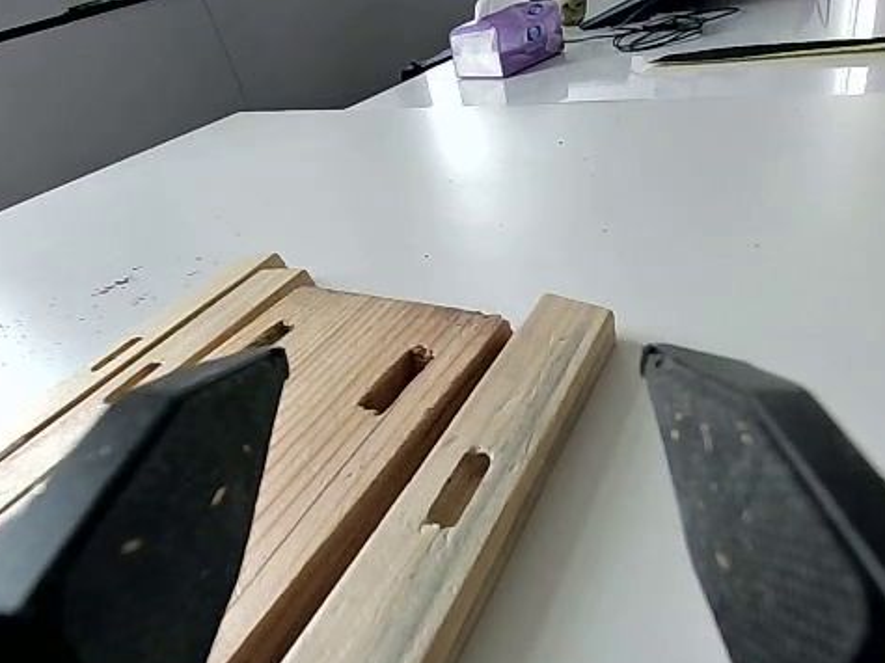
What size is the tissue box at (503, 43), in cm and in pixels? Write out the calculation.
True size ≈ 14.5 cm
Edges: (454, 63), (560, 20)
Size in the image = √((560 − 454)² + (63 − 20)²) = 114 px
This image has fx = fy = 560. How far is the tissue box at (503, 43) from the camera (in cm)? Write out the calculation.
Distance from the camera = focal length × true size ÷ size in the image = 560 × 14.5 ÷ 114 = 71.2 cm
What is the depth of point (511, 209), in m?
0.389
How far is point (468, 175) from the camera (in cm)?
45.6
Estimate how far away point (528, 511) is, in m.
0.186
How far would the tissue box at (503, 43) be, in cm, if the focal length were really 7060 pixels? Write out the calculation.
Distance from the camera = focal length × true size ÷ size in the image = 7060 × 14.5 ÷ 114 = 898.0 cm
